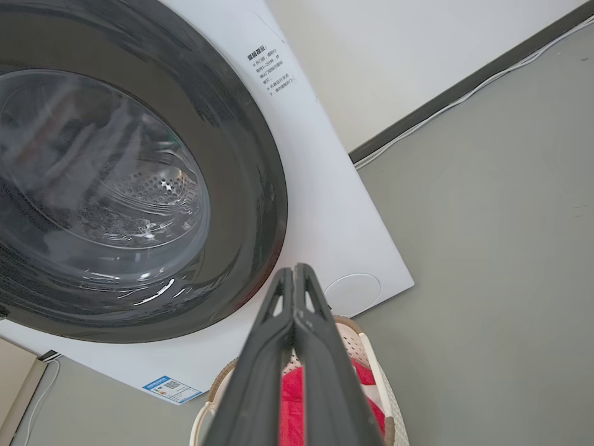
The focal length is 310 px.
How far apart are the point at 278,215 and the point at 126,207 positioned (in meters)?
0.24

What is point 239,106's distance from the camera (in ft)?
1.04

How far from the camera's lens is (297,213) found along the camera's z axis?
1.457 feet

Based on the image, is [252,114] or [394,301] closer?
[252,114]

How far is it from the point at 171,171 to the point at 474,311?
526 mm

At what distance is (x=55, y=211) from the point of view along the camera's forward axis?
0.43 meters

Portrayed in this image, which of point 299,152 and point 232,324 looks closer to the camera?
point 299,152

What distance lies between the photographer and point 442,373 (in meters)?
0.46

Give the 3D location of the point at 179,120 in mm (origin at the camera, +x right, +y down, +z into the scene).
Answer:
(-125, -108, 327)

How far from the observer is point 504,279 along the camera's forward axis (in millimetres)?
518

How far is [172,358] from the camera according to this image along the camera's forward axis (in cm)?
57.7

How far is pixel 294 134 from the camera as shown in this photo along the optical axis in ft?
1.26

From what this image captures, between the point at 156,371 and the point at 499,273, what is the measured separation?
67.8 cm

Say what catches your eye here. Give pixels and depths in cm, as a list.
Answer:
- basket (370, 362): 36.8 cm

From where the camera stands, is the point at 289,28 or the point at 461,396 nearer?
the point at 461,396

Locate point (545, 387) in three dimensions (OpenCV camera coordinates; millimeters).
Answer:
(325, 214, 379)

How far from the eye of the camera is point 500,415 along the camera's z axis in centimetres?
38.4

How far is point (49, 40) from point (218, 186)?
202 mm
